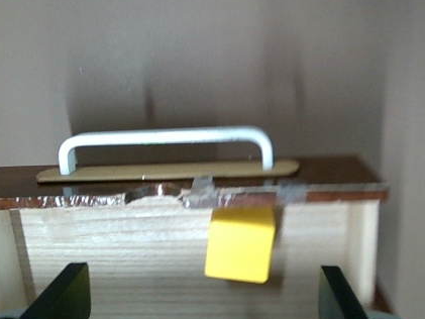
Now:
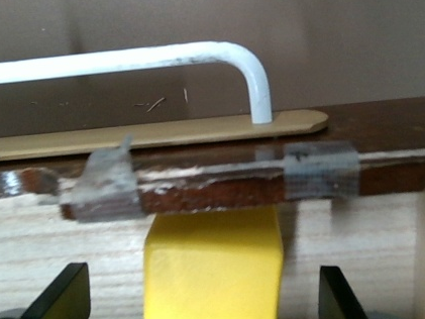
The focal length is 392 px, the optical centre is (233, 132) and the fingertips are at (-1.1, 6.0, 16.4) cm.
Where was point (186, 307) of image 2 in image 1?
[227, 252]
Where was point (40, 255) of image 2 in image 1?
[155, 228]
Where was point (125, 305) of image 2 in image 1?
[184, 259]
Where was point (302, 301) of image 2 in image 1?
[283, 262]
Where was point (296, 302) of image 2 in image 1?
[280, 262]
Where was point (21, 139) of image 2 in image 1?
[149, 168]
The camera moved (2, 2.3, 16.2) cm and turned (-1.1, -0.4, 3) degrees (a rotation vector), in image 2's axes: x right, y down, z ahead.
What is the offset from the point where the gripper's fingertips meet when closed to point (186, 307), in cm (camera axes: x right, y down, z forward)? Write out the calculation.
Same point in image 1: (227, 252)
Lens distortion: small
Without the rotation = (227, 252) rotated by (1.1, 0.4, -3) degrees = (236, 244)
Parallax in y = 244 − 307 = -63 px
Pixels from centre = 244 − 132 = 112 px
Depth = (focal length × move down − pixels from centre × move ahead) / parallax = (392 × 2.3 − 112 × 16.2) / (-63) = (901.6 − 1814.4) / (-63) = -912.8 / (-63) = 14.5 cm
Right of the camera = (x − centre x) × depth / focal length = (186 − 233) × 14.5 / 392 = -1.7 cm
Down from the camera = (y − centre y) × depth / focal length = (307 − 132) × 14.5 / 392 = 6.5 cm
Offset = (right, down, depth) − fingertips = (-1.7, 6.5, 14.5) − (-1.1, 6.0, 16.4) = (-0.6, 0.5, -1.9) cm
Between the fingers? yes
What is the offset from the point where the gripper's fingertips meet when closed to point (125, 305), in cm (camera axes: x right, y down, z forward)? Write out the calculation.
Same point in image 1: (184, 259)
Lens distortion: small
Without the rotation = (184, 259) rotated by (1.1, 0.4, -3) degrees = (194, 253)
Parallax in x = 194 − 125 = 69 px
Pixels from centre = 194 − 233 = -39 px
Depth = (focal length × move right − pixels from centre × move ahead) / parallax = (392 × 2 − (-39) × 16.2) / 69 = (784 − (-631.8)) / 69 = 1415.8 / 69 = 20.5 cm
Right of the camera = (x − centre x) × depth / focal length = (125 − 233) × 20.5 / 392 = -5.6 cm
Down from the camera = (y − centre y) × depth / focal length = (305 − 132) × 20.5 / 392 = 9.0 cm
Offset = (right, down, depth) − fingertips = (-5.6, 9.0, 20.5) − (-1.1, 6.0, 16.4) = (-4.5, 3.0, 4.1) cm
Between the fingers? no
